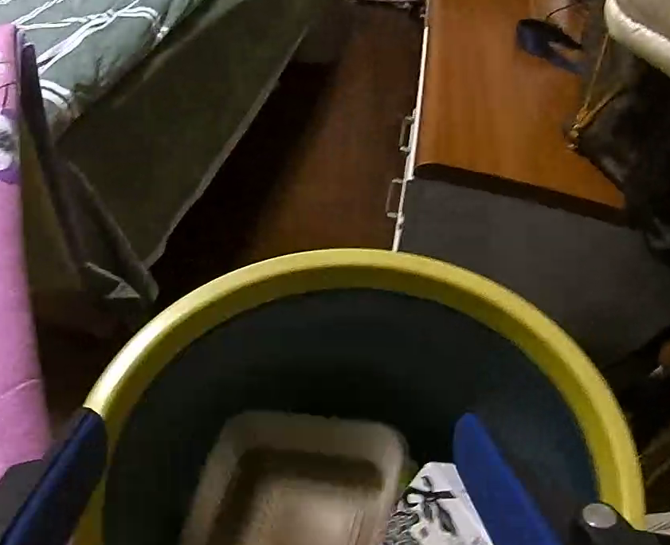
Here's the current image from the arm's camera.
Determine whether the surface at [362, 291] is positioned at a distance of less than 13 centimetres from the camera. -> nope
I need to know which of the surface at [337, 100] and the yellow-rimmed bin @ [562, 339] is farther from the camera. Reply in plain English. -> Looking at the surface at [337, 100] and the yellow-rimmed bin @ [562, 339], the one further back is the surface at [337, 100].
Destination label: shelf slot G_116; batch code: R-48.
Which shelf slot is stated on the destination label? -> The stated shelf slot is G_116.
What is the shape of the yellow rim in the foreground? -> Rounded, like a circle
Estimate the camera's range to the surface at [550, 509]. Give it in centimetres. Reply in plain English. -> Along the camera's viewing axis, the surface at [550, 509] is 7.6 centimetres out.
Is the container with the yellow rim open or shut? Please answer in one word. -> Open
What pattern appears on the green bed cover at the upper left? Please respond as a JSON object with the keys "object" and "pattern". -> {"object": "bed cover", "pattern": "white curving lines"}
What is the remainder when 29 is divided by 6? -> The remainder is five
